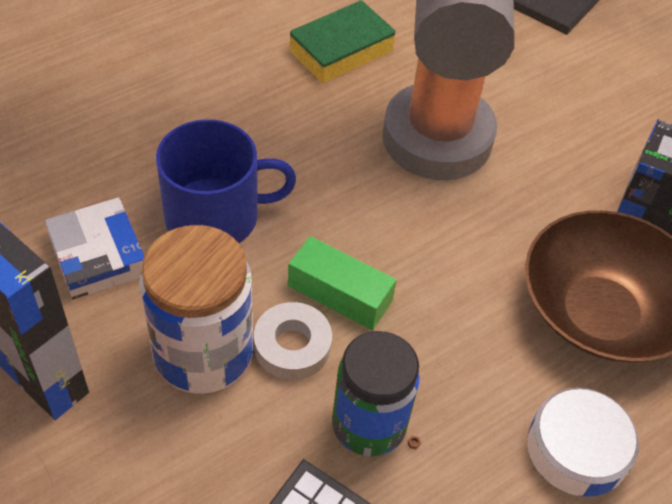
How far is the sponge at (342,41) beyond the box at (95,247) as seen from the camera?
18.2 centimetres
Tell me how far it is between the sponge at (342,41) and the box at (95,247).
36.9 centimetres
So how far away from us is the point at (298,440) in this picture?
78.9 centimetres
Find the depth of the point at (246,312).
75.2 centimetres
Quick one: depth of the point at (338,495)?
74.4 centimetres
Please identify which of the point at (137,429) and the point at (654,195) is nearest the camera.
The point at (137,429)
